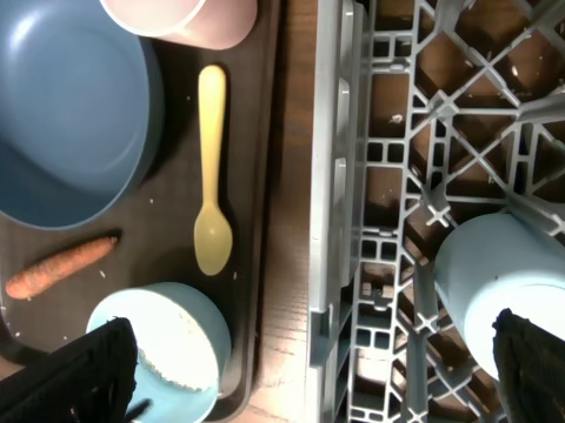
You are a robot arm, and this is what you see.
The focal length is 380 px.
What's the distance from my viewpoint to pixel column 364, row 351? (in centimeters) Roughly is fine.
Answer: About 29cm.
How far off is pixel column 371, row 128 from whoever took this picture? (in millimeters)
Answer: Approximately 260mm.
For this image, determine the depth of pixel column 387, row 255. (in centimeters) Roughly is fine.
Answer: Around 26cm.
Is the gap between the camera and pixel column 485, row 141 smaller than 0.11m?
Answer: No
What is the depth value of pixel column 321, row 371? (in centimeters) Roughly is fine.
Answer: The depth is 20cm.
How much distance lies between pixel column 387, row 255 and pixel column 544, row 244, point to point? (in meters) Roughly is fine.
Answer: Around 0.10m.
